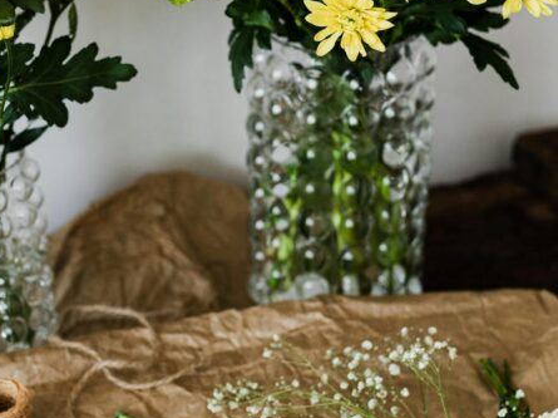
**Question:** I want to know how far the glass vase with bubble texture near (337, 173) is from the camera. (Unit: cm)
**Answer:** 133.3 cm.

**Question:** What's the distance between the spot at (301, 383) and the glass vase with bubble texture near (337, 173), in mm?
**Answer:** 188 mm.

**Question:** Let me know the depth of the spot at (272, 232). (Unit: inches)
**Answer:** 55.2 in.

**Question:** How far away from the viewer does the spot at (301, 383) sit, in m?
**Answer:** 1.254 m.

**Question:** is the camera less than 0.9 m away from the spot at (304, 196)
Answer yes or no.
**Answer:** No.

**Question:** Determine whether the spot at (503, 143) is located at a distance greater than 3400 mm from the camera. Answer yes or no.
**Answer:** No.

